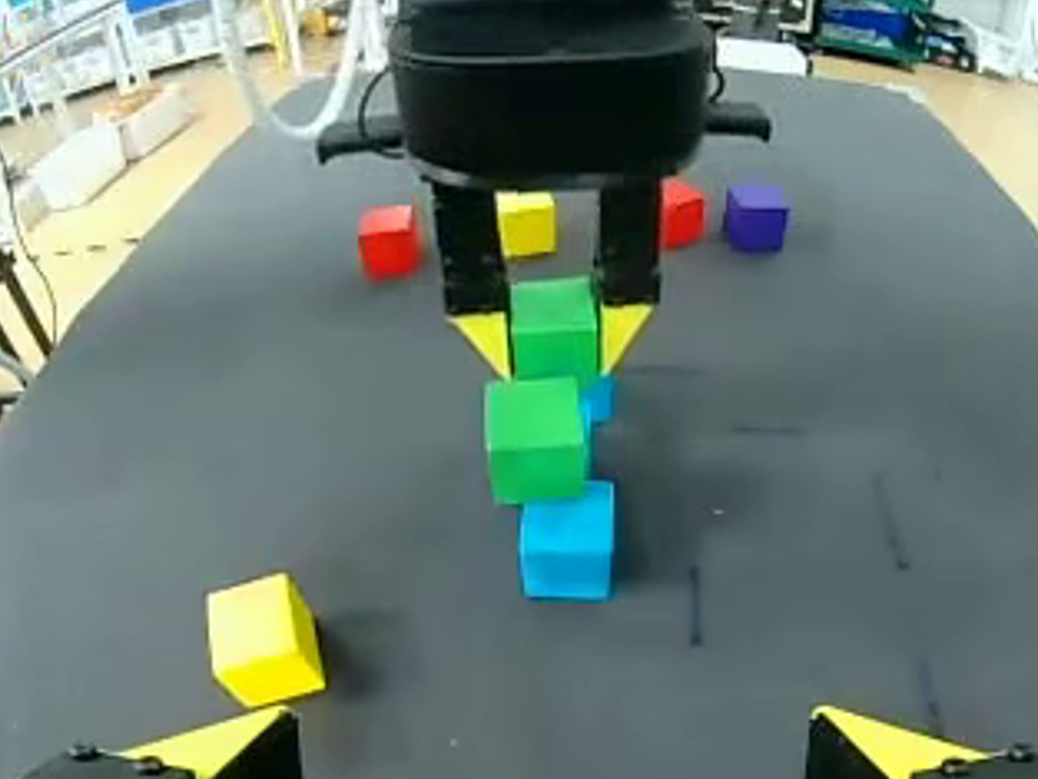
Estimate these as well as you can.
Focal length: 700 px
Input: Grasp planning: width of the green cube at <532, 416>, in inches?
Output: Approximately 1.2 inches.
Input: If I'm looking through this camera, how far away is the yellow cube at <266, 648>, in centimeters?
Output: The yellow cube at <266, 648> sits about 19.7 centimeters away.
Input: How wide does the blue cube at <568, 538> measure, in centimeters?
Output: The blue cube at <568, 538>: about 2.9 centimeters.
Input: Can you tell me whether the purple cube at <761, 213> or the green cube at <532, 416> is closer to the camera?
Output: Should be the green cube.
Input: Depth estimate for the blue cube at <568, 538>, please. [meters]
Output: 0.225 meters, roughly.
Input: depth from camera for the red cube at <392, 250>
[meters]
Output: It's roughly 0.365 meters from the lens.
